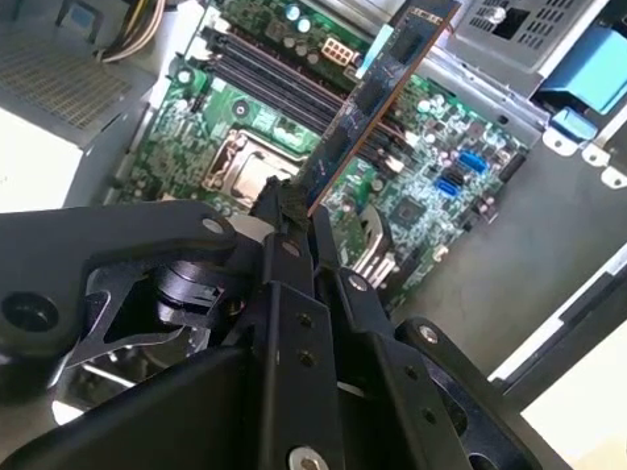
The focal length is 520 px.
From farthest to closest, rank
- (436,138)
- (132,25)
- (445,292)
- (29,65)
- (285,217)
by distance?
(445,292), (436,138), (132,25), (29,65), (285,217)

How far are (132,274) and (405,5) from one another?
293 millimetres

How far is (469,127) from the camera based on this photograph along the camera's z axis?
37.2cm

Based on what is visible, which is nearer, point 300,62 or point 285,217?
point 285,217

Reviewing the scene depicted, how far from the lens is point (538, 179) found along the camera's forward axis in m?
0.364

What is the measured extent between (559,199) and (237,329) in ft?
0.969

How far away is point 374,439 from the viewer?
0.082 m

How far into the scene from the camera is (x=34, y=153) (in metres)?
0.222

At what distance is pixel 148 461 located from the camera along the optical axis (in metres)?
0.060

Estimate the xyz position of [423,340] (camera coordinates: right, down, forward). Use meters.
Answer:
(0.023, 0.022, 0.112)

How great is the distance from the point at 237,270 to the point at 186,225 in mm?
15

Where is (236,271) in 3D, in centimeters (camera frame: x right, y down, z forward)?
(-1.7, 0.8, 11.1)

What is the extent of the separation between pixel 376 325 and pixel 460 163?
300 mm

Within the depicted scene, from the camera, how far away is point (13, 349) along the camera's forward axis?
60 millimetres

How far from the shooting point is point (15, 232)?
0.076 m

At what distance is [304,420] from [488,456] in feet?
0.149

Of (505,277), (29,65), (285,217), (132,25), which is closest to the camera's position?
(285,217)

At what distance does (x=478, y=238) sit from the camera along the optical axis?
39.3cm

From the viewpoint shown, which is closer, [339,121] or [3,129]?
[339,121]

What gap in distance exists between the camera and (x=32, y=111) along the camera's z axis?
22.6 cm

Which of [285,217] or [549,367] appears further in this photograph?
[549,367]

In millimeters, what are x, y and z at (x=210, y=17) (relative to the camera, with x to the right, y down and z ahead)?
(-66, -138, 327)
